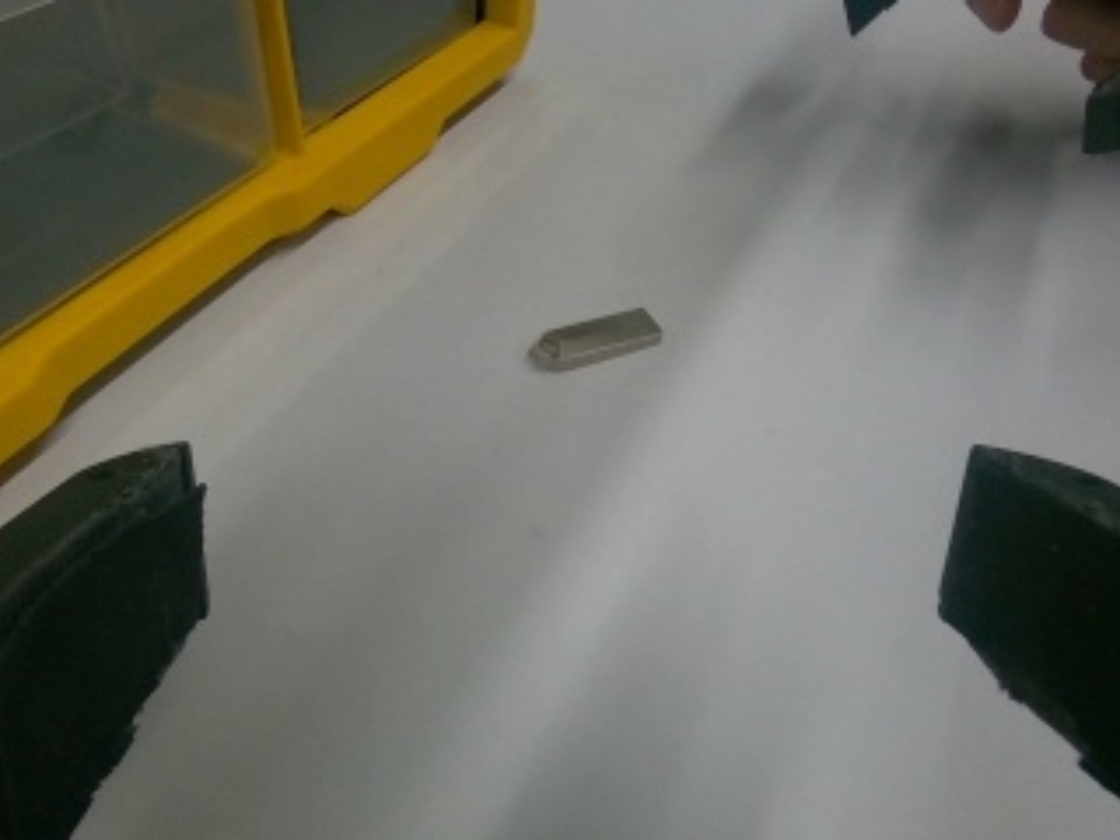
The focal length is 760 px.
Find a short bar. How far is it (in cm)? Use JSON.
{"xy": [600, 337], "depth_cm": 22.5}
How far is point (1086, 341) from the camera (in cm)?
24.2
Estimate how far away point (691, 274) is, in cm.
25.2
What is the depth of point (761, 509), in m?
0.19
